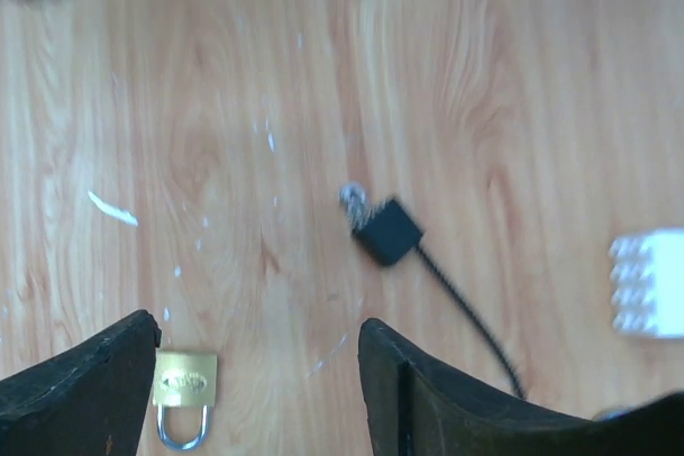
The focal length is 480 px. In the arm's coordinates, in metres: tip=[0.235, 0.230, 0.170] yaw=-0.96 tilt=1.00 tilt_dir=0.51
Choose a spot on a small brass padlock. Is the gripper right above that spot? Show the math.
Small brass padlock: pixel (185, 370)
Where the gripper would land: (230, 323)
Error right in the image ≈ -0.027 m
Error up in the image ≈ -0.028 m
Image right, in the arm's axes = (cos(yaw), sin(yaw)) = (cos(-0.96), sin(-0.96)) = (0.574, -0.819)
Image up, in the arm's axes = (-sin(yaw), cos(yaw)) = (0.819, 0.574)
Move = error right * image right + error up * image up = -0.027 * (0.574, -0.819) + (-0.028) * (0.819, 0.574) = (-0.038, 0.006) m
New position = tip + move = (0.235, 0.230) + (-0.038, 0.006) = (0.197, 0.236) m
Length of the move = sqrt((-0.038)^2 + 0.006^2) = 0.038 m
Lined up (within 0.02 m)? 0.038 >= 0.02, so no
